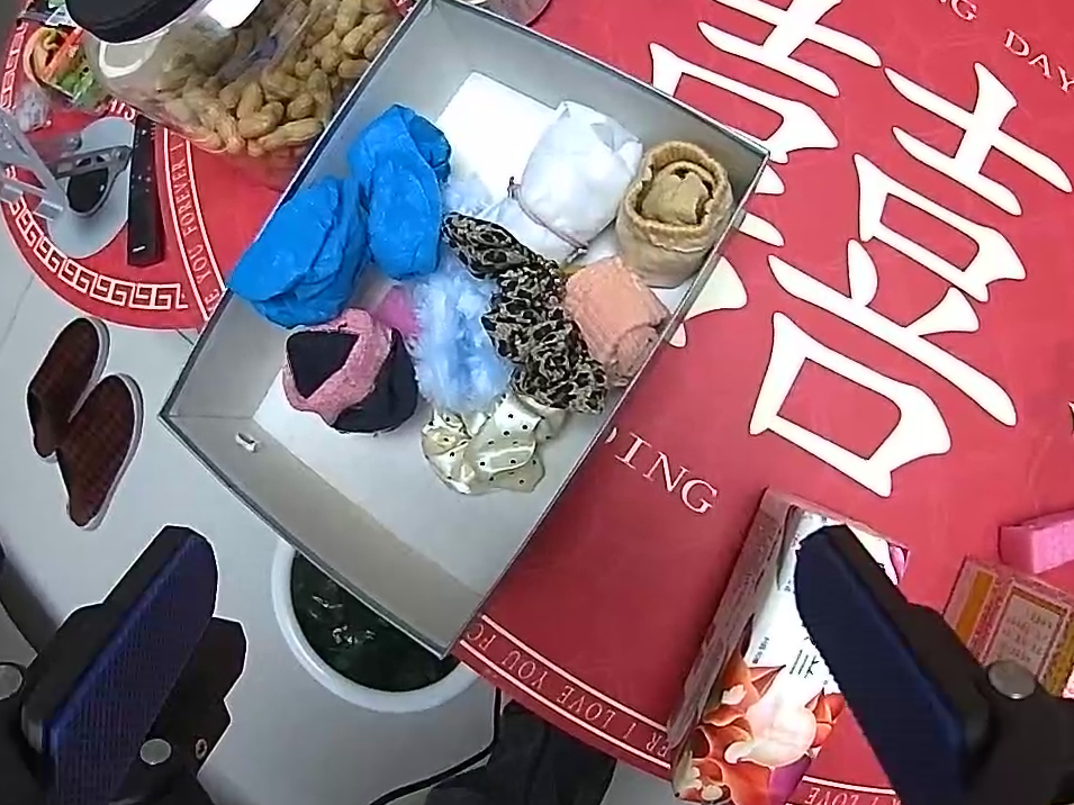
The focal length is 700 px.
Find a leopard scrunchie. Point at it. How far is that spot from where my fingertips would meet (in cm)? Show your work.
Where the fingertips would meet: pixel (509, 525), depth: about 12.9 cm
Leopard scrunchie: pixel (539, 317), depth: about 33.6 cm
Forward = object depth - fingertip depth = 33.6 - 12.9 = 20.7 cm
Right of the fingertips: about 1.6 cm
Down from the fingertips: about -4.5 cm
Straight-line distance = sqrt(forward^2 + right^2 + down^2) = sqrt(20.7^2 + 1.6^2 + (-4.5)^2) = 21.2 cm
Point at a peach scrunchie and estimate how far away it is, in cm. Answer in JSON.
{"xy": [617, 317], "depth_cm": 34.7}
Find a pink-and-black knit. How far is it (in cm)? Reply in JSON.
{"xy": [348, 368], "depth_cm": 34.6}
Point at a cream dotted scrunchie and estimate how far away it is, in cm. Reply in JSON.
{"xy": [488, 446], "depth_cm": 36.0}
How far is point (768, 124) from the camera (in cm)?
39.4
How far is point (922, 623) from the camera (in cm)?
7.8
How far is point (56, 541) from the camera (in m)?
1.007
